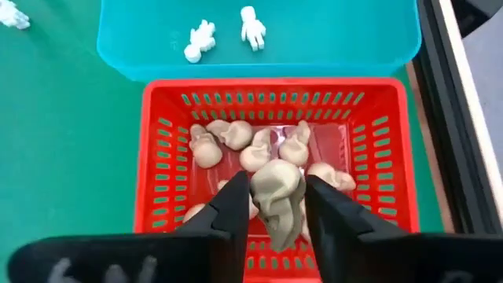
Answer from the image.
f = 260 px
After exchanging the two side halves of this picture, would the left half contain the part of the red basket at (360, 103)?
Yes.
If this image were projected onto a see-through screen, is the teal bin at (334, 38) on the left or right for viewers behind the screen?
Left.
